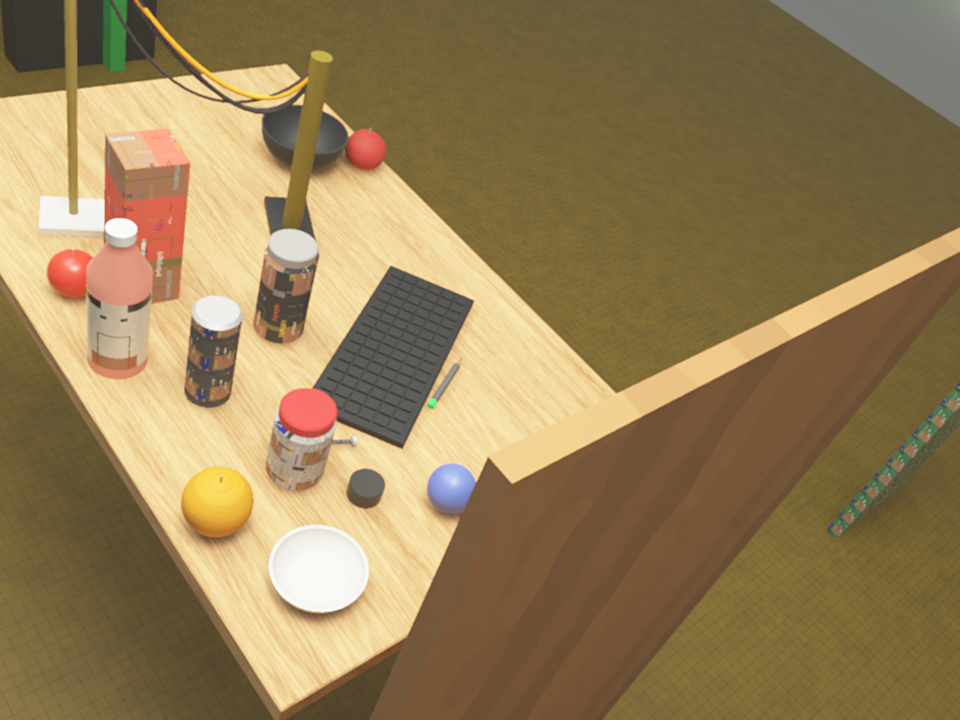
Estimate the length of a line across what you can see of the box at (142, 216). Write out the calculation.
True size ≈ 9.6 cm
Opposite edges: (104, 216), (185, 216)
Size in pixels = 185 - 104 = 81 px
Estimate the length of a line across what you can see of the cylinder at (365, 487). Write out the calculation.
True size ≈ 4.4 cm
Opposite edges: (359, 507), (371, 469)
Size in pixels = sqrt((371 - 359)^2 + (507 - 469)^2) = 40 px
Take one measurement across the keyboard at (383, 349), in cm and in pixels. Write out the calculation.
True size ≈ 13.1 cm
Opposite edges: (347, 332), (437, 376)
Size in pixels = sqrt((437 - 347)^2 + (376 - 332)^2) = 100 px
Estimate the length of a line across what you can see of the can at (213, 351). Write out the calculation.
True size ≈ 5.1 cm
Opposite edges: (188, 348), (236, 355)
Size in pixels = sqrt((236 - 188)^2 + (355 - 348)^2) = 49 px
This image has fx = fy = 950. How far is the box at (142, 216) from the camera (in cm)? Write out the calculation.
Distance = focal length * true size / size in pixels = 950 * 9.6 / 81 = 112.6 cm
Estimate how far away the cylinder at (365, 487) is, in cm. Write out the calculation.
Distance = focal length * true size / size in pixels = 950 * 4.4 / 40 = 104.5 cm
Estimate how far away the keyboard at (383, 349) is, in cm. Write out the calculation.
Distance = focal length * true size / size in pixels = 950 * 13.1 / 100 = 124.5 cm
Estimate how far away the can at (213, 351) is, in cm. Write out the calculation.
Distance = focal length * true size / size in pixels = 950 * 5.1 / 49 = 98.9 cm
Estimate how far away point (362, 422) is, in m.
1.120
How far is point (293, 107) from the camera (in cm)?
148.3
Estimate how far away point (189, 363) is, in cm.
104.7
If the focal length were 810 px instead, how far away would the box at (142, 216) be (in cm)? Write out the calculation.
Distance = focal length * true size / size in pixels = 810 * 9.6 / 81 = 96.0 cm
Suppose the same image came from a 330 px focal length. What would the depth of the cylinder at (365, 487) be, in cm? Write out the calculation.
Distance = focal length * true size / size in pixels = 330 * 4.4 / 40 = 36.3 cm
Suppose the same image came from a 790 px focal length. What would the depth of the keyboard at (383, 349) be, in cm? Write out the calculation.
Distance = focal length * true size / size in pixels = 790 * 13.1 / 100 = 103.5 cm
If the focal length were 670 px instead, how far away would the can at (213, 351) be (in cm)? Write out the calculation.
Distance = focal length * true size / size in pixels = 670 * 5.1 / 49 = 69.7 cm
